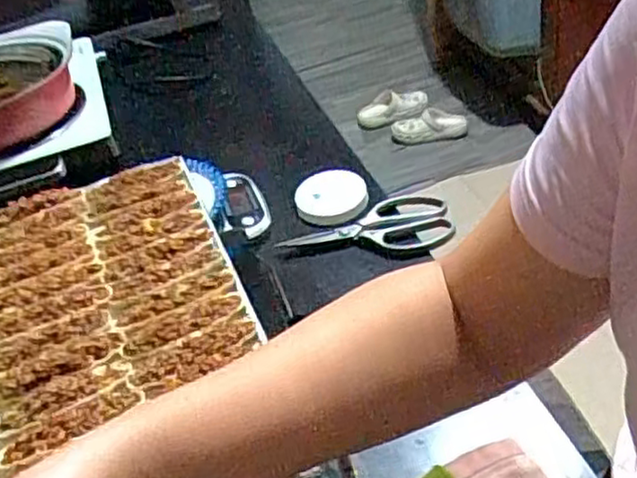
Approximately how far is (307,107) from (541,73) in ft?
3.32

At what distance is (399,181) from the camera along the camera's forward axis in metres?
2.26

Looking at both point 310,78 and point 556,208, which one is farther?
point 310,78

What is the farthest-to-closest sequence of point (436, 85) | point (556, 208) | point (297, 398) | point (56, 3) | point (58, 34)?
point (436, 85) > point (56, 3) > point (58, 34) > point (297, 398) > point (556, 208)

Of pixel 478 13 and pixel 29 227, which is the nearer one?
pixel 29 227

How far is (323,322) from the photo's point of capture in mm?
386

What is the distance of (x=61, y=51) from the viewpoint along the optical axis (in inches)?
45.97

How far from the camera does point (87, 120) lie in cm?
110.4

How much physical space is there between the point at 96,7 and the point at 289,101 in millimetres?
474

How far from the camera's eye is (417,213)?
84.0cm

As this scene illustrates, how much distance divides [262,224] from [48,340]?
1.096 ft

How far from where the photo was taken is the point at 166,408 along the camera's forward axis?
33.2cm

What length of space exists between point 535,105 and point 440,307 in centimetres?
210.9

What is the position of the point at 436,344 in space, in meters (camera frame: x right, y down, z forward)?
(0.063, 0.057, 0.378)

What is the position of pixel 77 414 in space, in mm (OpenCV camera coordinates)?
(-177, 129, 541)

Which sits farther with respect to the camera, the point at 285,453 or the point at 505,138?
the point at 505,138

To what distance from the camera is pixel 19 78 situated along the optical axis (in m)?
1.17

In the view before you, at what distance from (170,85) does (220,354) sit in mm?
944

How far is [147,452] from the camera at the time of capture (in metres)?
0.32

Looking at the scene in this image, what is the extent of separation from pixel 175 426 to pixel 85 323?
325 millimetres

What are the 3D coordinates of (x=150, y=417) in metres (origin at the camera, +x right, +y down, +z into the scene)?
(-0.075, 0.080, 0.327)

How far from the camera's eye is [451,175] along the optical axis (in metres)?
2.27

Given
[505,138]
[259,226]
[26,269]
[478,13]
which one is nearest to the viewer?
[26,269]
